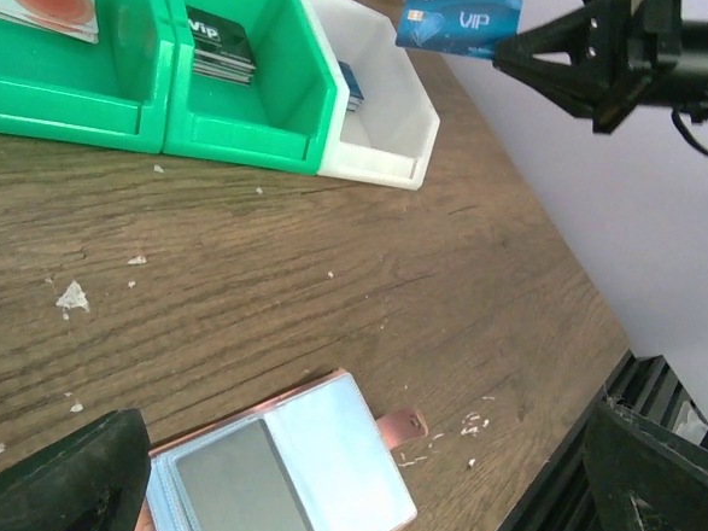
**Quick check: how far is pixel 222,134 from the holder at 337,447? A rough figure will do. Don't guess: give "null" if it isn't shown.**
Around 215 millimeters, point to point.

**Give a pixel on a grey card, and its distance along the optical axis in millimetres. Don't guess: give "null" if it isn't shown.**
234,490, 240 millimeters

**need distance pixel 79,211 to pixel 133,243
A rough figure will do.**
roughly 34 millimeters

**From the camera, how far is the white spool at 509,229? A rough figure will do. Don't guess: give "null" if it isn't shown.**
null

